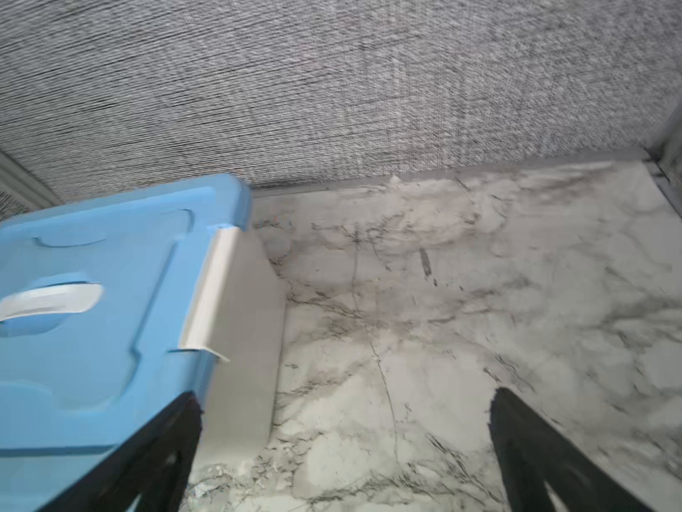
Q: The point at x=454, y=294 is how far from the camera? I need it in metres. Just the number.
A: 0.349
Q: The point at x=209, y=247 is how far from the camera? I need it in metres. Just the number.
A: 0.227
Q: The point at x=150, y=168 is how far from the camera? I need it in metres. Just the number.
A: 0.582
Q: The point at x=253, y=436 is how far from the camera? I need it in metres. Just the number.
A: 0.277
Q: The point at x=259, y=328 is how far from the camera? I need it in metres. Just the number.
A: 0.294
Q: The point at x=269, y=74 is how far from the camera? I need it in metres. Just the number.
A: 0.416
